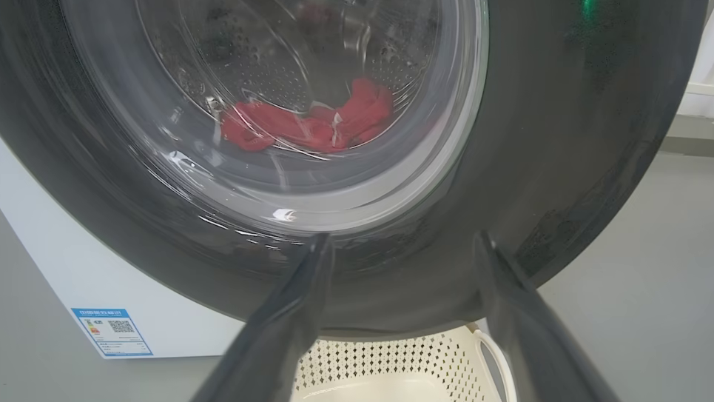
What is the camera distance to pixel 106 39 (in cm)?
30.7

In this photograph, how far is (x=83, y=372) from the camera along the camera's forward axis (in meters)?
0.57

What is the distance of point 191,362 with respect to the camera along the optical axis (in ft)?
1.90

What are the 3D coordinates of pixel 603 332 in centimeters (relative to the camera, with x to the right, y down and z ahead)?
(43.4, 23.4, 59.2)

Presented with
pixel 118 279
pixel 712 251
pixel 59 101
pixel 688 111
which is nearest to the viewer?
pixel 59 101

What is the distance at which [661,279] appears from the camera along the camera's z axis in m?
0.69

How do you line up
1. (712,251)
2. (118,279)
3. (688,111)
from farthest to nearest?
(688,111), (712,251), (118,279)

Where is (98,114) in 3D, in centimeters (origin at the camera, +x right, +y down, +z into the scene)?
(-21.6, -7.3, 31.8)

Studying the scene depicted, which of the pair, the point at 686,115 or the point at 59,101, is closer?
the point at 59,101

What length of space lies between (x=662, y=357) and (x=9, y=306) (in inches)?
43.71

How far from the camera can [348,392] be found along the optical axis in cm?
52.0

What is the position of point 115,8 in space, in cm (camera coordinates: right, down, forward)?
(-19.9, -15.9, 30.4)

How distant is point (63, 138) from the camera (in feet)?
1.01

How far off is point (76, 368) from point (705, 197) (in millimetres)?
1490

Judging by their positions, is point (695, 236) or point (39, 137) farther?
point (695, 236)

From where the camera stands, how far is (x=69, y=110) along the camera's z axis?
1.001ft

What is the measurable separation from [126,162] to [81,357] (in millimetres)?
428

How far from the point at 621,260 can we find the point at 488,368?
539mm

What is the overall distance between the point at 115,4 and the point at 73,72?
64mm

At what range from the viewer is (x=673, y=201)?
2.964 ft

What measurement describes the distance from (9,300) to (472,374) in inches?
30.49

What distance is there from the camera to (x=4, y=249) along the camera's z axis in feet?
2.46
